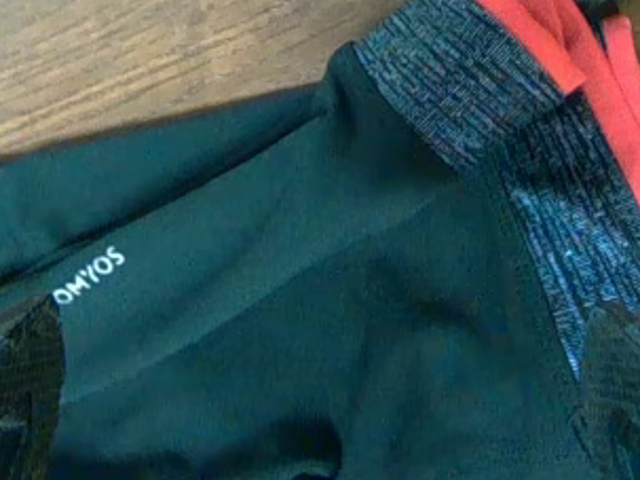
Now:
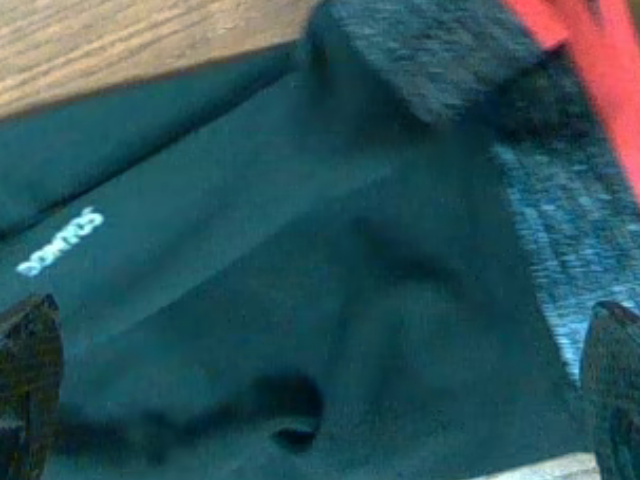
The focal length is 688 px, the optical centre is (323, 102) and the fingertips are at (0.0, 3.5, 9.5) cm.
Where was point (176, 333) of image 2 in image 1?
[193, 372]
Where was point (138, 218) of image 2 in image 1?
[160, 258]
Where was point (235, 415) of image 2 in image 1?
[252, 459]
